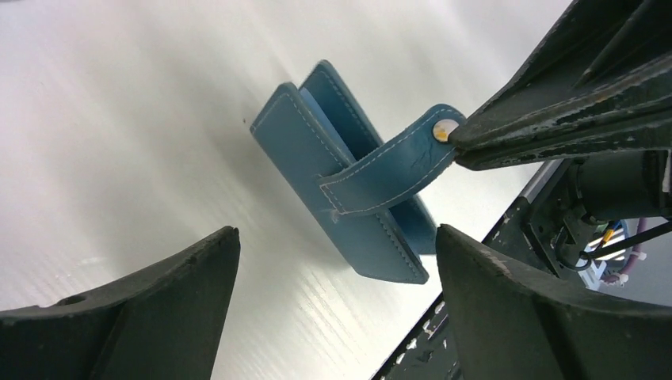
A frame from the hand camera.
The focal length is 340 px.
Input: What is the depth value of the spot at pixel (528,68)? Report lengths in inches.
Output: ~4.3 in.
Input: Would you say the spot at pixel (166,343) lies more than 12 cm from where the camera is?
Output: No.
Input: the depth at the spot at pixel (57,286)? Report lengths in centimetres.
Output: ~14.8 cm.
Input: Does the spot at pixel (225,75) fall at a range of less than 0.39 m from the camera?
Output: Yes.
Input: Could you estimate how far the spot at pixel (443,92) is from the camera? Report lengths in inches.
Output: ~11.0 in.
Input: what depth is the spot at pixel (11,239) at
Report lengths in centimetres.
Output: ~14.4 cm.
